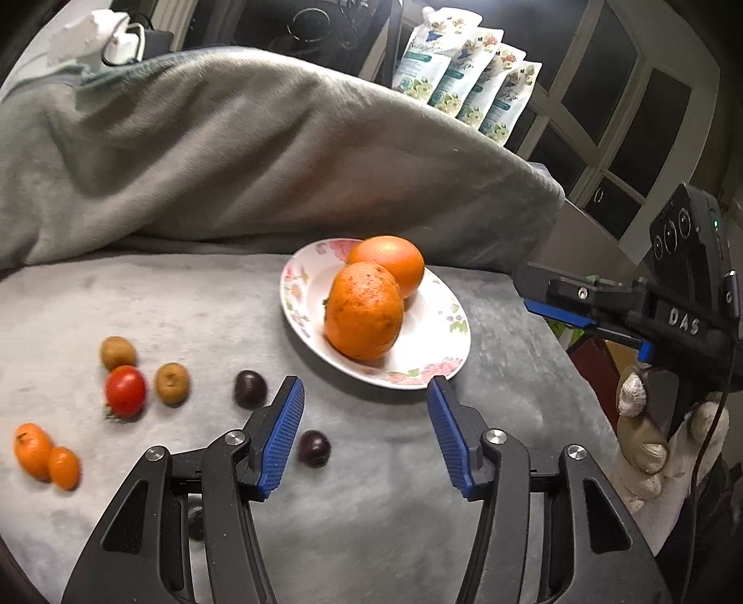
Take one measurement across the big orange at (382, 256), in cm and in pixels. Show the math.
Actual size ≈ 6.6 cm
Edges: (360, 243), (421, 278)
Apparent size = √((421 - 360)² + (278 - 243)²) = 70 px
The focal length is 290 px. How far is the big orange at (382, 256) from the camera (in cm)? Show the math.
Depth = focal length · actual size / apparent size = 290 · 6.6 / 70 = 27.3 cm
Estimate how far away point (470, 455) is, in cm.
7.0
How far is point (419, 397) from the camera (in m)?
0.226
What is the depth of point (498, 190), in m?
0.329
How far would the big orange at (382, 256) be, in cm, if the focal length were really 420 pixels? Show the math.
Depth = focal length · actual size / apparent size = 420 · 6.6 / 70 = 39.6 cm
